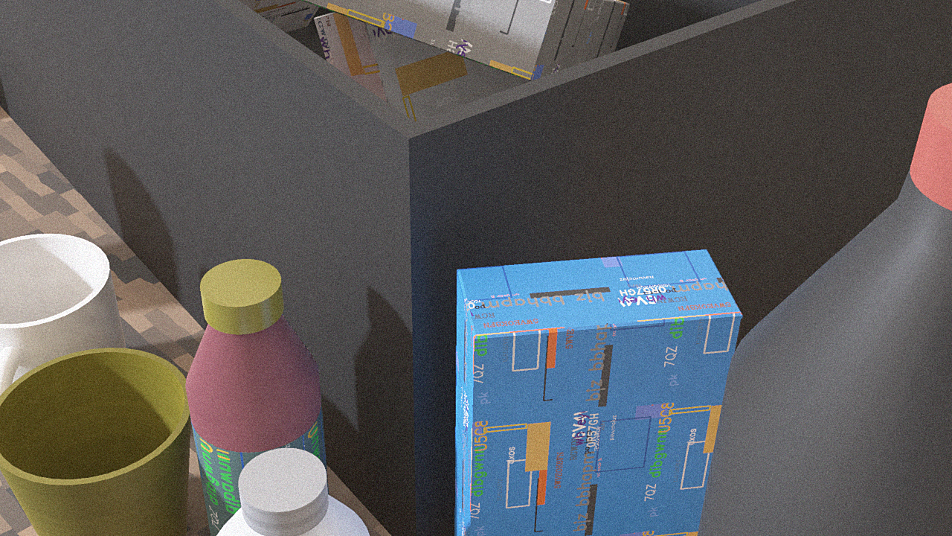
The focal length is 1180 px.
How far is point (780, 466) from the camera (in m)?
0.26
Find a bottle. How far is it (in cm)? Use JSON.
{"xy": [248, 383], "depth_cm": 44.7}
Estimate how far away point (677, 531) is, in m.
0.47
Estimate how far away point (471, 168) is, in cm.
43.1
